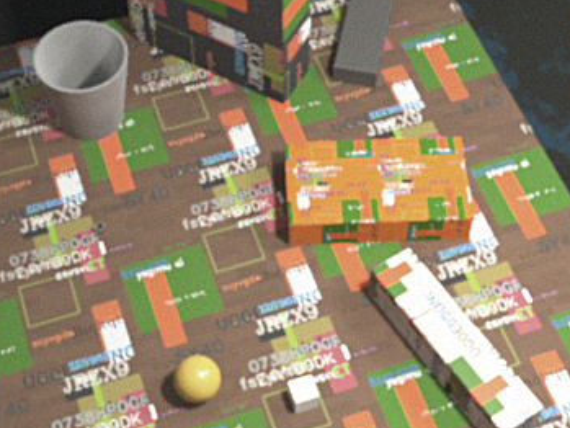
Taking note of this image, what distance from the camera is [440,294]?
1134 mm

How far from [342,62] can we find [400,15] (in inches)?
4.48

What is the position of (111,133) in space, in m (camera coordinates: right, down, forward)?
(-0.173, -0.081, 1.284)

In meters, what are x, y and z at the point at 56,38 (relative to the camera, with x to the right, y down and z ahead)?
(-0.223, -0.171, 1.246)

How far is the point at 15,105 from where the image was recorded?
130.8 centimetres

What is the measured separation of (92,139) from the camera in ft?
4.194

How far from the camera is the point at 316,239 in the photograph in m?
1.205

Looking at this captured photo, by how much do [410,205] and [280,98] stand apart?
0.641ft

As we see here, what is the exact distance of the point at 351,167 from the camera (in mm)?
1220

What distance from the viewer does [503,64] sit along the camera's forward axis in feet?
7.564

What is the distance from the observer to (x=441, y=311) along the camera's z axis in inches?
44.29

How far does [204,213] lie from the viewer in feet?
4.046
